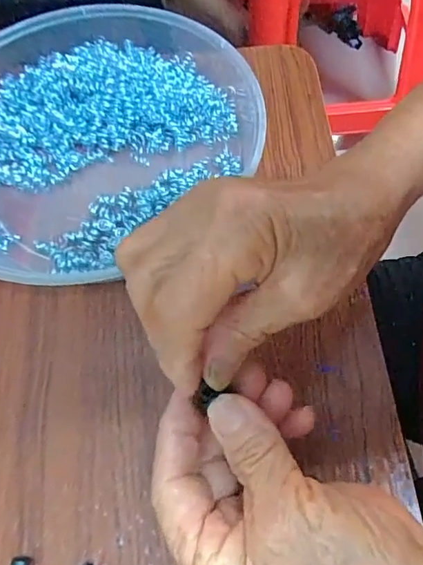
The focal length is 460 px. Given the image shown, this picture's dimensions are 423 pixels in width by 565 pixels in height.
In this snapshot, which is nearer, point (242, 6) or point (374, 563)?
point (374, 563)

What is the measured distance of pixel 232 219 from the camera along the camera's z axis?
0.16 m

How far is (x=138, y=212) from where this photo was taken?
32.6cm

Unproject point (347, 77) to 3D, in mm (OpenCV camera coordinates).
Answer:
(375, -560, 1183)

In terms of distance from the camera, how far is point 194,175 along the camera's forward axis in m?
0.33

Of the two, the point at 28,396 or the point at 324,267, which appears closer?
the point at 324,267

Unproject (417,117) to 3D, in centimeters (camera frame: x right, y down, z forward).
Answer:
(10.7, -8.6, 21.9)

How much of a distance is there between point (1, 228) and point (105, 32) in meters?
0.17

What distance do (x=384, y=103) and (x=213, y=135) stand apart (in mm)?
638

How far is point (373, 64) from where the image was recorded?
1.15 meters

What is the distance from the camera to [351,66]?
45.69 inches

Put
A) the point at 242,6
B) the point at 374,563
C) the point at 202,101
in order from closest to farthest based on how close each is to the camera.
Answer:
the point at 374,563 → the point at 202,101 → the point at 242,6

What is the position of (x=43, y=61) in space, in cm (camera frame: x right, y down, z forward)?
(-12.3, -17.0, 37.4)

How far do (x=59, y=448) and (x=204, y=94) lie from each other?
260 mm

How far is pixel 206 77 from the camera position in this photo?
36.1cm

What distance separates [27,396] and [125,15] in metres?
0.28

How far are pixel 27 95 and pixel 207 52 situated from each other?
0.14m

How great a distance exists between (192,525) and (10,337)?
0.626 ft

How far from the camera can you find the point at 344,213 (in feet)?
0.56

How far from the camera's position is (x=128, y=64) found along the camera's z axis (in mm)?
357

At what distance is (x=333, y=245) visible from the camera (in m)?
0.17

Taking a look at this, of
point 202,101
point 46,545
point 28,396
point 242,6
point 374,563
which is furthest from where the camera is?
point 242,6

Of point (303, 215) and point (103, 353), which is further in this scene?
point (103, 353)
